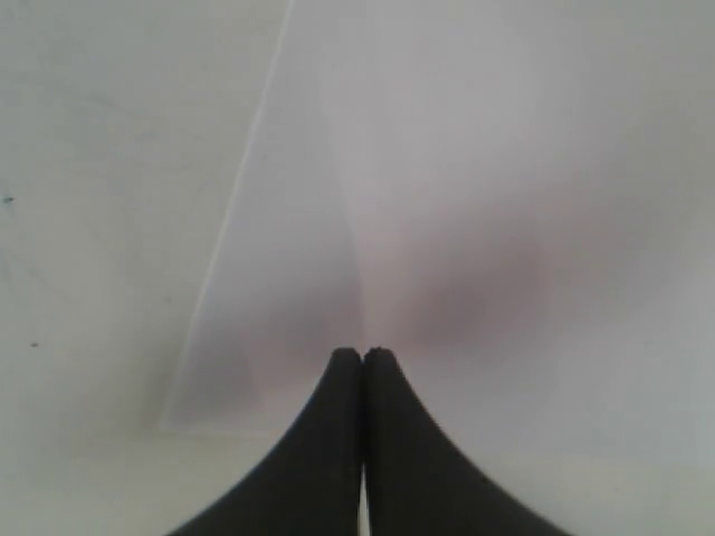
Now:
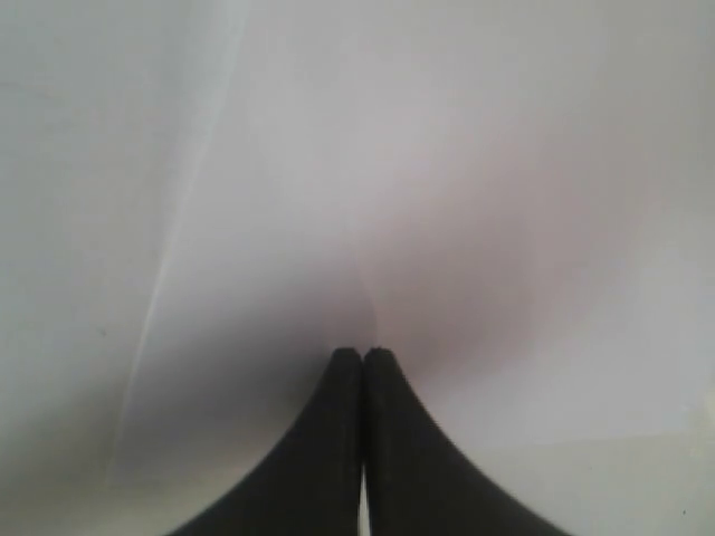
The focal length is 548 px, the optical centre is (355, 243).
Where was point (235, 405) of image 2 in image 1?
[272, 378]
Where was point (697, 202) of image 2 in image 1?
out of view
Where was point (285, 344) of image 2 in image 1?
[318, 328]
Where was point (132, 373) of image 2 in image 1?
[187, 337]
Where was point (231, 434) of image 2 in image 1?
[268, 404]
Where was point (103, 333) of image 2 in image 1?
[166, 300]
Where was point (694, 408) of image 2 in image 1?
out of view
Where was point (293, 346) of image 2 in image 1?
[325, 331]
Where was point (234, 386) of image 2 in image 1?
[272, 361]
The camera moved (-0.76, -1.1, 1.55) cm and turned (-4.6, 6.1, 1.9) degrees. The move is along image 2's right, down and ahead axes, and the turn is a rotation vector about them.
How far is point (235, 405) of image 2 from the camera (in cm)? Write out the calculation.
Same point in image 1: (272, 378)
Lens distortion: small
With the camera's turn undone = (272, 378) rotated by (4.6, -6.1, -1.9) degrees = (217, 338)
Disparity in y = 338 - 405 = -67 px
Pixels from centre = 338 - 243 = 95 px
Depth = (focal length * move down - pixels from centre * move ahead) / disparity = (548 * (-1.1) - 95 * 1.55) / (-67) = (-602.8 - 147.25) / (-67) = -750.05 / (-67) = 11.2 cm
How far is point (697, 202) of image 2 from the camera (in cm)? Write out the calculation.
Same point in image 1: out of view, so can't triangulate
Depth: about 23.9 cm
